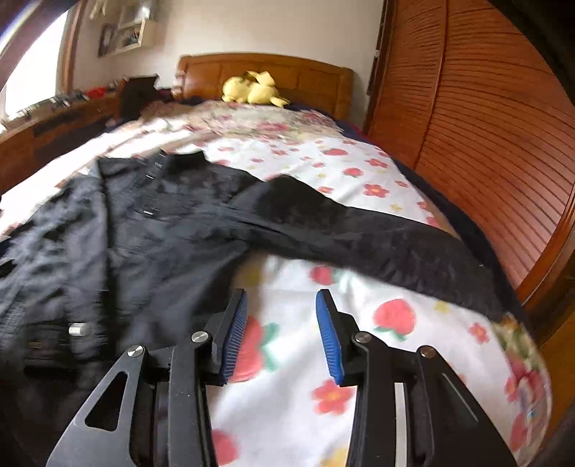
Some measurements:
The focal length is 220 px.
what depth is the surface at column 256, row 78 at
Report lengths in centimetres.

129.2cm

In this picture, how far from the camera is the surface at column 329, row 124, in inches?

52.3in

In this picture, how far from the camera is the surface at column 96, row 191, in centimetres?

32.5cm

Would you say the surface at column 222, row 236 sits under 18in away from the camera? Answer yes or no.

Yes

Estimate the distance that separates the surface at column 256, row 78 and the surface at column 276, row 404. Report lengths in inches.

69.8in

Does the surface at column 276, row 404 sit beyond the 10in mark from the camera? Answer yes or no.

No

